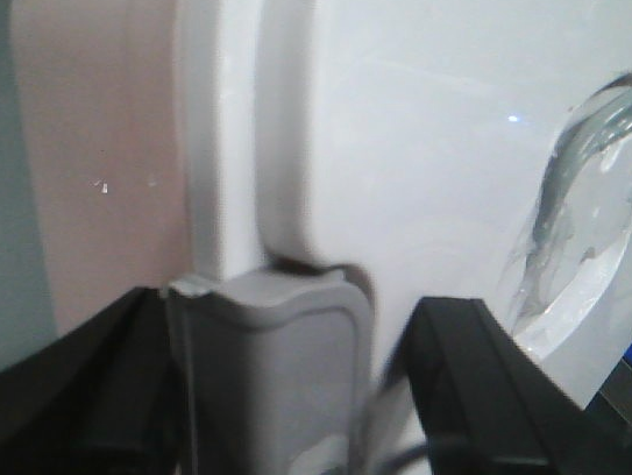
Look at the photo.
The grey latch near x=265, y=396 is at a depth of 0.090 m.
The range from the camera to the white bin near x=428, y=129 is 0.107 m.
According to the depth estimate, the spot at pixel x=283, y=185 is 0.087 m from the camera.
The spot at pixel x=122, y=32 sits 0.085 m from the camera.
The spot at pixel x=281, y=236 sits 0.090 m from the camera.
